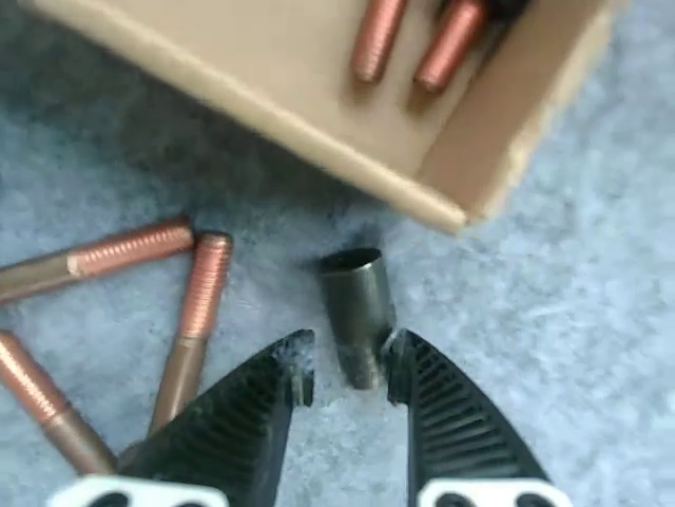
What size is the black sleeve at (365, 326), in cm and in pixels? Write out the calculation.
True size ≈ 3.6 cm
Endpoints: (347, 250), (379, 385)
Apparent size = sqrt((379 - 347)^2 + (385 - 250)^2) = 139 px
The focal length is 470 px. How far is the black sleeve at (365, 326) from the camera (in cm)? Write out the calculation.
Depth = focal length * true size / apparent size = 470 * 3.6 / 139 = 12.2 cm
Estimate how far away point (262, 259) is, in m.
0.13
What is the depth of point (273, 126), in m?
0.07
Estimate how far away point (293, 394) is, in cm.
11.1
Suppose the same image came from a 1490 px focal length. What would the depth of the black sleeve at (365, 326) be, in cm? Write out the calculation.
Depth = focal length * true size / apparent size = 1490 * 3.6 / 139 = 38.6 cm
